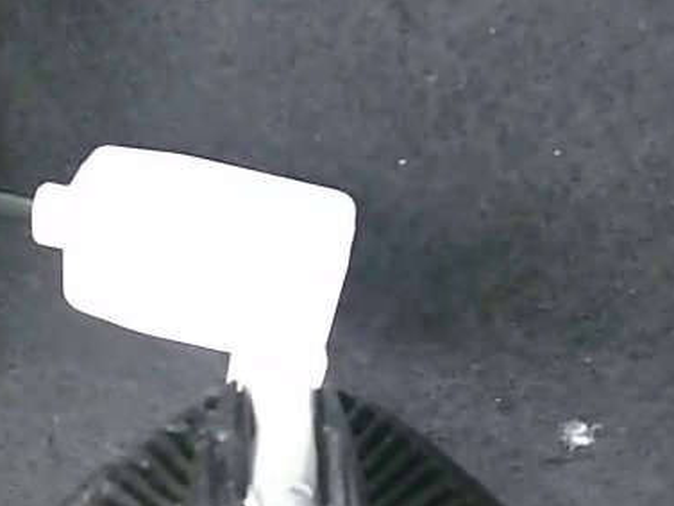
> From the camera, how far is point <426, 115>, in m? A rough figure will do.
about 0.14 m
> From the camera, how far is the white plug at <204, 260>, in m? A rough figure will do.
about 0.13 m
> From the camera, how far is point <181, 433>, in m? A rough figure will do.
about 0.11 m
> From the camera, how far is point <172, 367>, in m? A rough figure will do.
about 0.17 m
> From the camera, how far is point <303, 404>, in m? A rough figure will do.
about 0.12 m
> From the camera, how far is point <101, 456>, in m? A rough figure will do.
about 0.19 m
